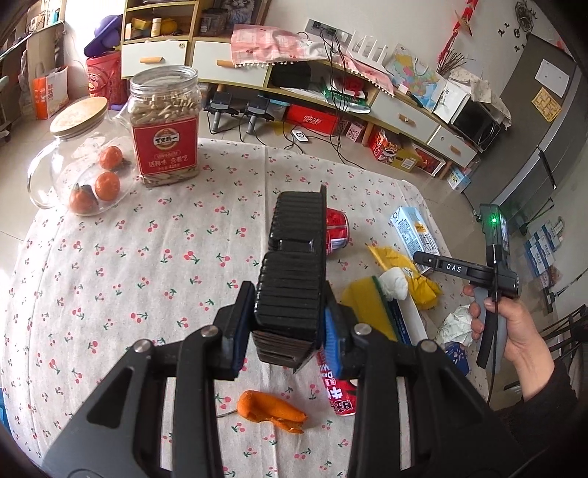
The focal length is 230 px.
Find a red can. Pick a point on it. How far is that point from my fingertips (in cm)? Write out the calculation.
Where the fingertips would meet: at (284, 290), depth ≈ 13.1 cm
Red can: at (337, 224), depth ≈ 26.9 cm
Ahead = object depth - fingertip depth = 26.9 - 13.1 = 13.8 cm
Right of the fingertips ≈ 6.5 cm
Down from the fingertips ≈ -4.3 cm
Straight-line distance = sqrt(ahead^2 + right^2 + down^2) = sqrt(13.8^2 + 6.5^2 + (-4.3)^2) = 15.8 cm
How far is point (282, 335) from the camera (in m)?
0.09
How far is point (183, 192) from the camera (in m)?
0.28
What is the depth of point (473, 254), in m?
1.00
